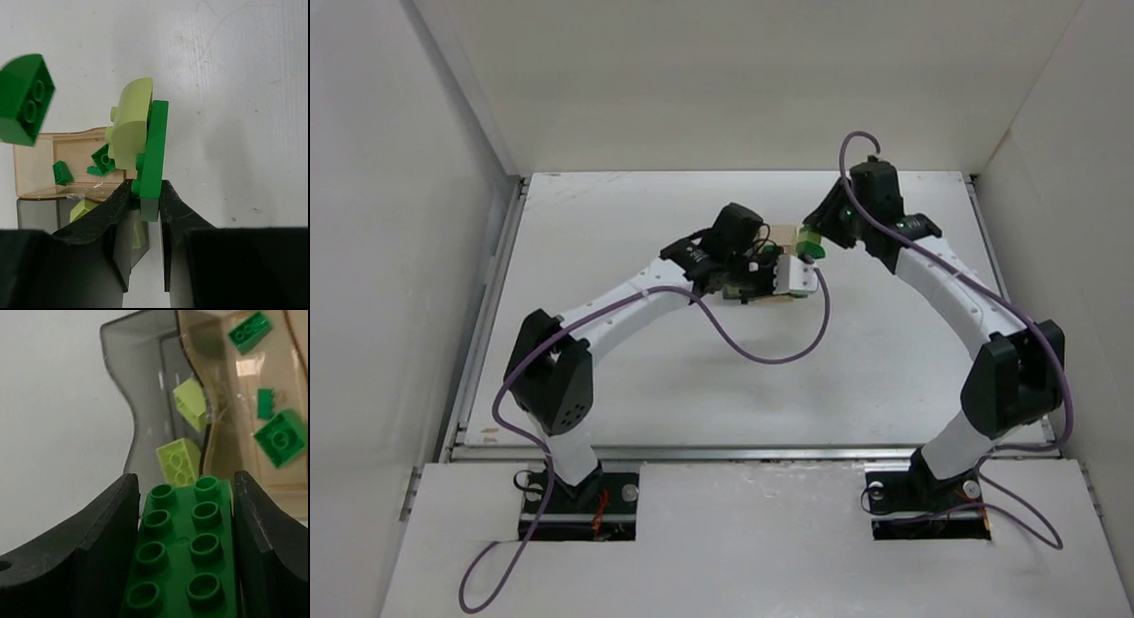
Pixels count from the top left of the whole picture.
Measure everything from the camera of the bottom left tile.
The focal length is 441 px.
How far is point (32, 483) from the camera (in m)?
0.532
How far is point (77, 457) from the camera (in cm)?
48.1
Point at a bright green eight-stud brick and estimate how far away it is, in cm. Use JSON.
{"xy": [182, 571], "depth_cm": 11.1}
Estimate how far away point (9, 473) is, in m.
0.559
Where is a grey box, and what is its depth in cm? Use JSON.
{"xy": [135, 367], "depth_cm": 38.4}
